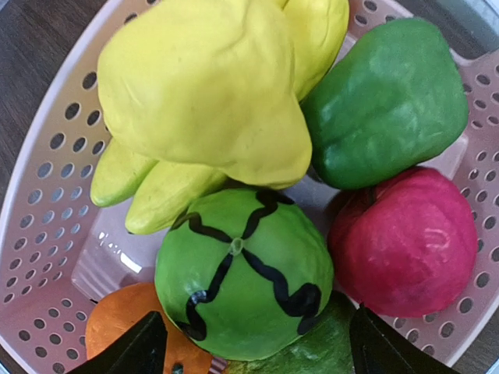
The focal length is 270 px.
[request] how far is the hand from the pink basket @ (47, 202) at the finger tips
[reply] 11.6cm from the fingertips.
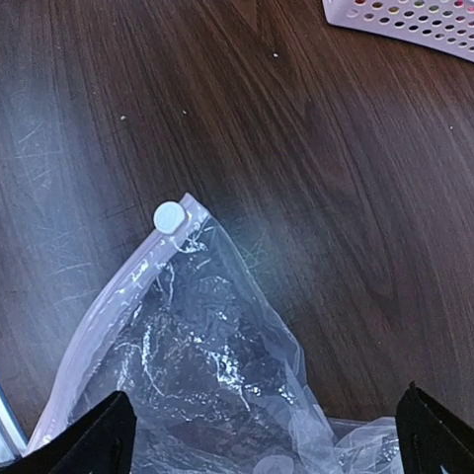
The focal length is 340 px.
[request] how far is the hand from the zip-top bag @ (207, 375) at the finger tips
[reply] 11.1cm from the fingertips.
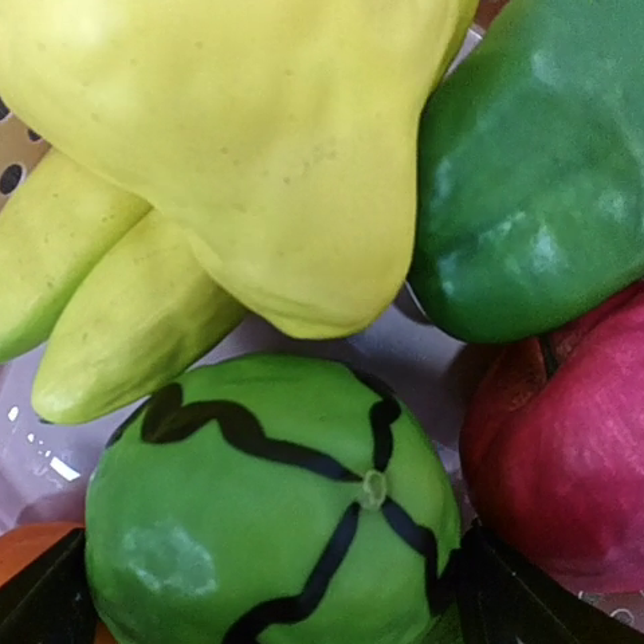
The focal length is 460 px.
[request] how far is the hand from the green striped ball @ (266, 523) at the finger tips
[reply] 3.6cm from the fingertips.
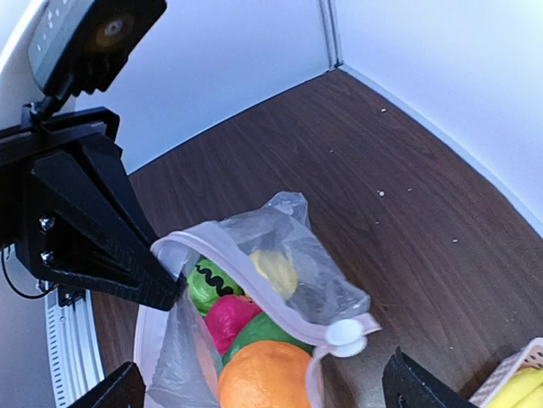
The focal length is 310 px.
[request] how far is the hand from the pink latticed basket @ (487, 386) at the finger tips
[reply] 32.5cm from the fingertips.
